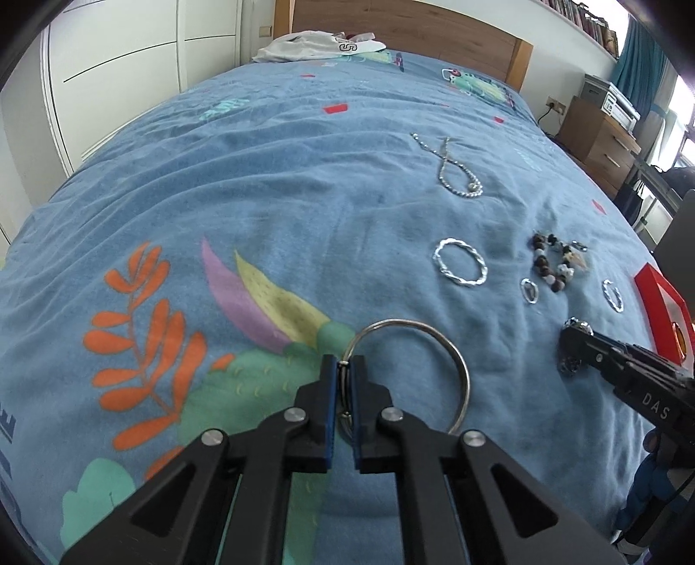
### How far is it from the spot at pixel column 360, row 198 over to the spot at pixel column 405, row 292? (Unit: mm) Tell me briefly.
Around 80 mm, point to point.

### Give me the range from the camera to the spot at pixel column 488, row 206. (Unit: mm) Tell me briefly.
About 206 mm.

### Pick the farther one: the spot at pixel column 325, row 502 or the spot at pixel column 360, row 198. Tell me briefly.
The spot at pixel column 360, row 198, it's more distant.

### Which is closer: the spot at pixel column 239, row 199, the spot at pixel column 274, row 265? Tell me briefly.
Closer: the spot at pixel column 274, row 265

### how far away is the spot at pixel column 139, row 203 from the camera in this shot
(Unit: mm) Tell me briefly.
Close to 169 mm.

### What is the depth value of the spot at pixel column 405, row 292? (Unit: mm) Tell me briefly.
It's roughly 148 mm from the lens.

